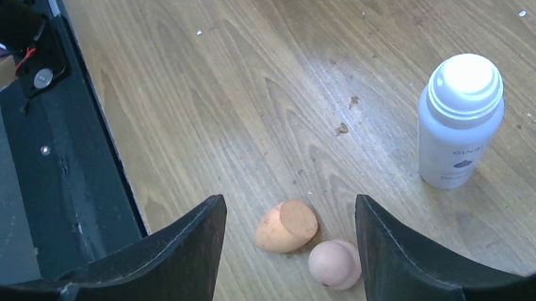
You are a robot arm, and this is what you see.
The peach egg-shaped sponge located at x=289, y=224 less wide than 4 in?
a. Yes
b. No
a
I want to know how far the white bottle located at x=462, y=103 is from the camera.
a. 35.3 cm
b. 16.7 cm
b
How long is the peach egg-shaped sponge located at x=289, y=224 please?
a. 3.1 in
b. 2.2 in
b
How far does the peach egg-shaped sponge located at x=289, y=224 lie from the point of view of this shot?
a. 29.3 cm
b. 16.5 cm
a
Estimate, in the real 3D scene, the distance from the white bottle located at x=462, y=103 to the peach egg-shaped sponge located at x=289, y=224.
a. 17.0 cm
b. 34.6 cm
a
